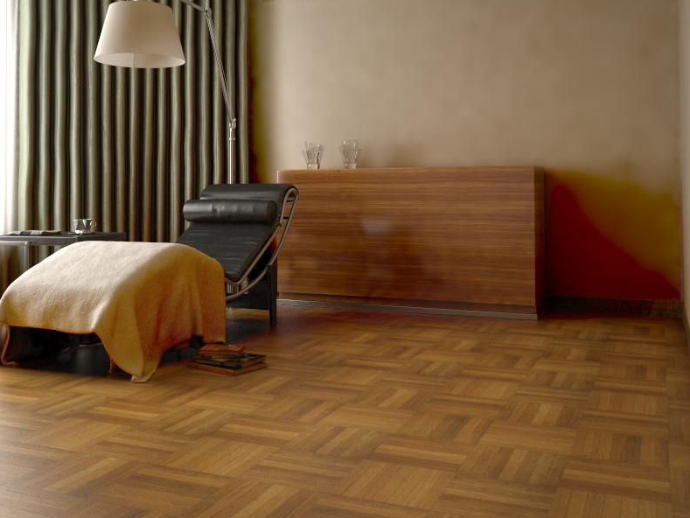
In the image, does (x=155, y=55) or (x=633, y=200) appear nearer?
(x=155, y=55)

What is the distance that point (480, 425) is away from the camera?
8.35 ft

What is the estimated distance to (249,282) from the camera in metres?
5.48

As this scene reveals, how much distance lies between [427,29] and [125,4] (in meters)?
2.22

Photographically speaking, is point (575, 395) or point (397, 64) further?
point (397, 64)

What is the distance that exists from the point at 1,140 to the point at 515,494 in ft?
13.4

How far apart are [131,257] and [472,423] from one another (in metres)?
1.65

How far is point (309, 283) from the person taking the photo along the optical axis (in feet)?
16.7

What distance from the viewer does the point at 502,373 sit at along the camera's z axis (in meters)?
3.26

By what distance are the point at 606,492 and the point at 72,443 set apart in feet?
4.91

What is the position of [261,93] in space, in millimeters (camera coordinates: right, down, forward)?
(-614, -1221, 5602)

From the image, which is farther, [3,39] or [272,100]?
[272,100]

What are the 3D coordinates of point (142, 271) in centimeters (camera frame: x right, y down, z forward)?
(-85, 5, 325)

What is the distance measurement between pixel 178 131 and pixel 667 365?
3415 mm

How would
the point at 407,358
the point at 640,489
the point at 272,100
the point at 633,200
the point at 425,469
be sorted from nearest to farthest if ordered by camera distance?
1. the point at 640,489
2. the point at 425,469
3. the point at 407,358
4. the point at 633,200
5. the point at 272,100

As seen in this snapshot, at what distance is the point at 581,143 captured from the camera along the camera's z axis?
4.80 m

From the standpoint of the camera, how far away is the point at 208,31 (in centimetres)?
528

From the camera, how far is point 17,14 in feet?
15.9

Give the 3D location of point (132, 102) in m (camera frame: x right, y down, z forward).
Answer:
(-1.44, -1.05, 5.12)

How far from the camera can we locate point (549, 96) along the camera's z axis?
4.84 metres

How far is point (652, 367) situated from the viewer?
3381 mm

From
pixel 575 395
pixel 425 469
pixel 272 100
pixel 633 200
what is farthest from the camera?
pixel 272 100

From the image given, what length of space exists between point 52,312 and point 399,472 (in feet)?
5.71
